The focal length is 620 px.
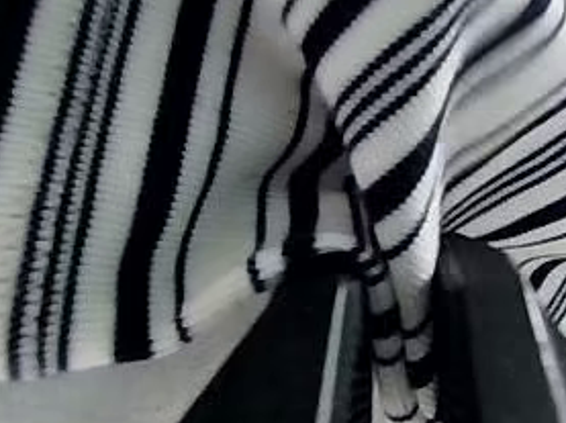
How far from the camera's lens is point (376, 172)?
72mm

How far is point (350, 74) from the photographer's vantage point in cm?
7.0

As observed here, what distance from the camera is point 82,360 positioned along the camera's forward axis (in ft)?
0.26

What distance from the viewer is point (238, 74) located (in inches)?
3.02

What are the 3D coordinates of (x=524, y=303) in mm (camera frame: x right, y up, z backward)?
(27, -10, -66)

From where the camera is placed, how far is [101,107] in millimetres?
74

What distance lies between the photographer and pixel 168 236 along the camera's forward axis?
8.2cm

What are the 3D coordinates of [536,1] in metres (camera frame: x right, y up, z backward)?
(0.032, 0.027, -0.074)

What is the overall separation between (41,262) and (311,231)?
0.097ft

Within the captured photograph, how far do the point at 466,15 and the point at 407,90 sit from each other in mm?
11

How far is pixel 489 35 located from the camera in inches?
2.95

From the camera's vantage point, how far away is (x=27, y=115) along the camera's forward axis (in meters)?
0.07

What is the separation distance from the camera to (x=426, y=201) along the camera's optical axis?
0.240 ft

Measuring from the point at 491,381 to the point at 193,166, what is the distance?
44 mm

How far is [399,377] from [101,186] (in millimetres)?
44

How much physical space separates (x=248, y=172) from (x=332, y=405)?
0.107 ft

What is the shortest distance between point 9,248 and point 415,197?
44 mm

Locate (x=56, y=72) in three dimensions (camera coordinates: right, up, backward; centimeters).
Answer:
(-2.3, 1.5, -7.2)
